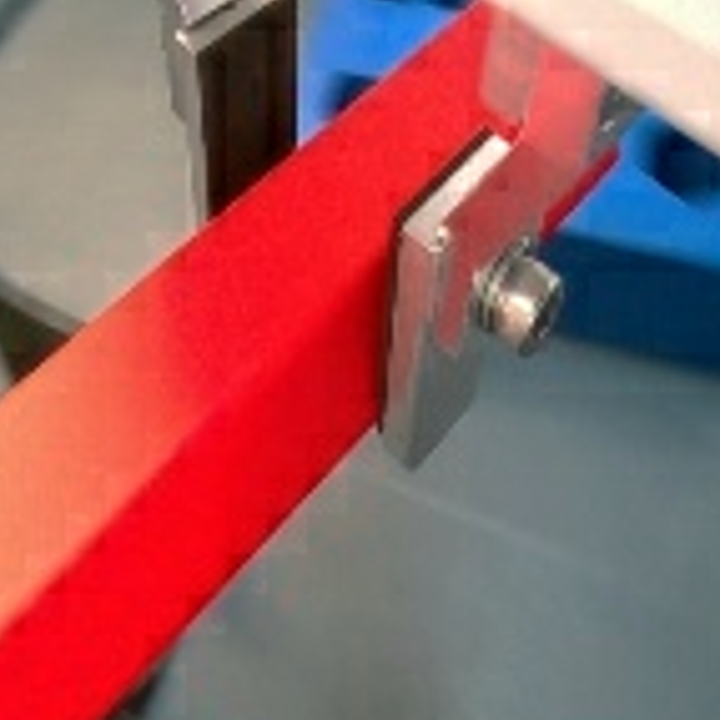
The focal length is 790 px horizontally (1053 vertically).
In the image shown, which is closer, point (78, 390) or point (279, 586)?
point (78, 390)

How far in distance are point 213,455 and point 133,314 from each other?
0.021 metres

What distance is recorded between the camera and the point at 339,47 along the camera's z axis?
41.3cm

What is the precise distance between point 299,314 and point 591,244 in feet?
0.853

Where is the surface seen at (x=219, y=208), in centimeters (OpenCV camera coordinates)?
(-2.5, -2.0, 14.2)

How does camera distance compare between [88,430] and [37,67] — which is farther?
[37,67]

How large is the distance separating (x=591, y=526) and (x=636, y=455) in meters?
0.036

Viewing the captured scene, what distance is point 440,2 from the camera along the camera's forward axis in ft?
1.452

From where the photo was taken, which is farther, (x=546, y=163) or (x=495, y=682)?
(x=495, y=682)

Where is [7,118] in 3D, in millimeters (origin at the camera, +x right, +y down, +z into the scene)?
(-214, -110, 472)

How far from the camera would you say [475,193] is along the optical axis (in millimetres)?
111

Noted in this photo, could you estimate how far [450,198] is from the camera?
0.364ft

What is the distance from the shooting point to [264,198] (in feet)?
0.416

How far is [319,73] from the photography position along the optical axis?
1.324ft

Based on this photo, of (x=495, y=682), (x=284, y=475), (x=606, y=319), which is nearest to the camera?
(x=284, y=475)

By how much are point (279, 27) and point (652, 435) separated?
0.273 metres

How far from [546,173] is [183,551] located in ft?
0.209

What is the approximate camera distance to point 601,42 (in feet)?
0.224

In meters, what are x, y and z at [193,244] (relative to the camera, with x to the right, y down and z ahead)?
(-0.026, -0.013, 0.121)

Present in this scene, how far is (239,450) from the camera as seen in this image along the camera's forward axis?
0.110 metres

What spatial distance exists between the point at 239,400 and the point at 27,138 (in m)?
0.410

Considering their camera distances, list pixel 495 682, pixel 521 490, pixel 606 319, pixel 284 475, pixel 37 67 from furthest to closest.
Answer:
1. pixel 37 67
2. pixel 606 319
3. pixel 521 490
4. pixel 495 682
5. pixel 284 475

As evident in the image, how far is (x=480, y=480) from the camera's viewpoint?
0.347m
